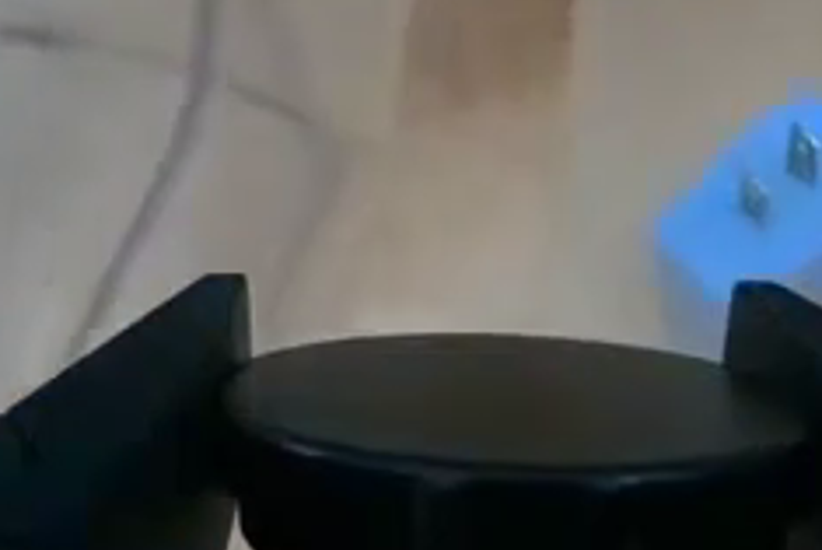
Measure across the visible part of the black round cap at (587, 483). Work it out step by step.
Physical size ≈ 3.9 cm
Edge pixels: (232, 483), (795, 483)
Apparent size = 795 − 232 = 563 px
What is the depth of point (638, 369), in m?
0.10
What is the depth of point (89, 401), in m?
0.08
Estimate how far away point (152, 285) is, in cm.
31.0
